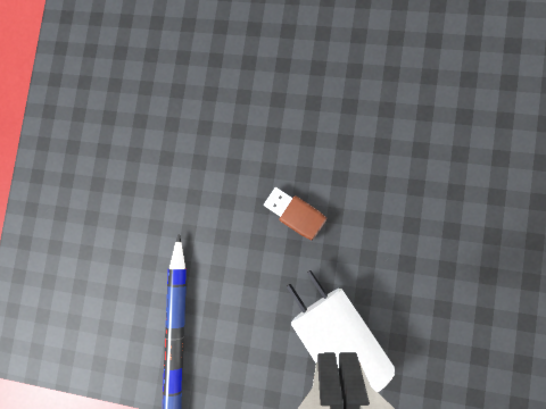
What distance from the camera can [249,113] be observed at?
22.7cm

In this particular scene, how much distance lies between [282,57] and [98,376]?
21.2cm

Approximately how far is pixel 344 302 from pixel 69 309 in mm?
164

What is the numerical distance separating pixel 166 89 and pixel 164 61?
1.7 cm

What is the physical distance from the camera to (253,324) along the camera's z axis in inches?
8.51

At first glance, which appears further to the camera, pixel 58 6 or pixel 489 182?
pixel 58 6

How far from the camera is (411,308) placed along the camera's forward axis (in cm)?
19.9

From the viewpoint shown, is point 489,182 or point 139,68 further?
point 139,68

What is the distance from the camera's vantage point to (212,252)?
0.225 m

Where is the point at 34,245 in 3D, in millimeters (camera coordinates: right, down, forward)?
(-144, 25, 249)

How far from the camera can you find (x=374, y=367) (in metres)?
0.176

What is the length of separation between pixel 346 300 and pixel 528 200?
0.352 feet

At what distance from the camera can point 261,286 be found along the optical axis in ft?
0.712

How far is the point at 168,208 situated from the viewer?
0.233 metres

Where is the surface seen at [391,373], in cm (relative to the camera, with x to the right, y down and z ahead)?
(5.6, 7.9, 17.8)

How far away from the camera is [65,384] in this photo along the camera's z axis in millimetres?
237

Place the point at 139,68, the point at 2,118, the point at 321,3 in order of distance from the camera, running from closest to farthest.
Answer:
the point at 321,3 → the point at 139,68 → the point at 2,118
